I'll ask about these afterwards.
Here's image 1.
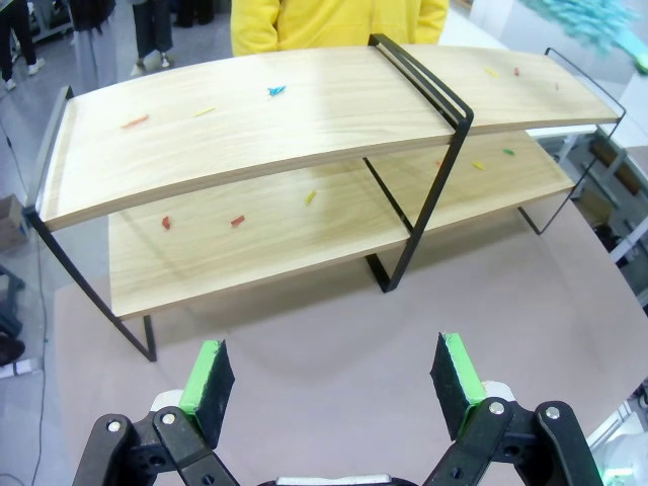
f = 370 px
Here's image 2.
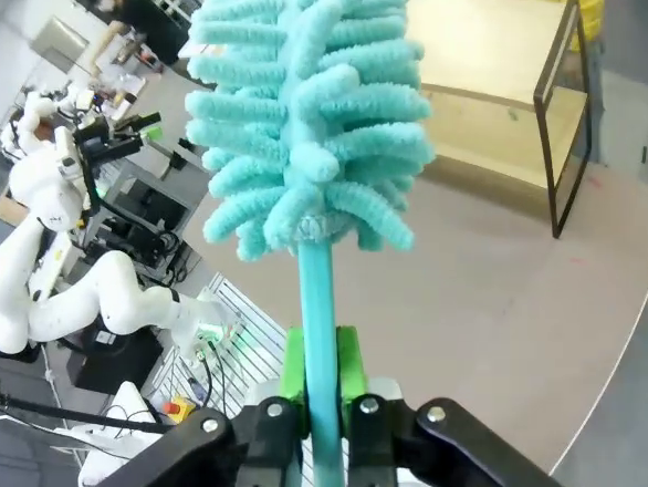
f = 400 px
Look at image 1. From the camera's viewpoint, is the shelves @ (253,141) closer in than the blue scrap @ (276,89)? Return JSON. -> {"value": true}
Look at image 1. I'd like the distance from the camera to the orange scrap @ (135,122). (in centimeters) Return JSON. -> {"value_cm": 31.7}
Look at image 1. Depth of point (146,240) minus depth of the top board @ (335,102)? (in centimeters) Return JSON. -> {"value_cm": 6.8}
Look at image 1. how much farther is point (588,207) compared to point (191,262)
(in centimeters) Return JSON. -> {"value_cm": 122.8}
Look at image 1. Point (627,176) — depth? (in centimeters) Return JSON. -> {"value_cm": 184.2}
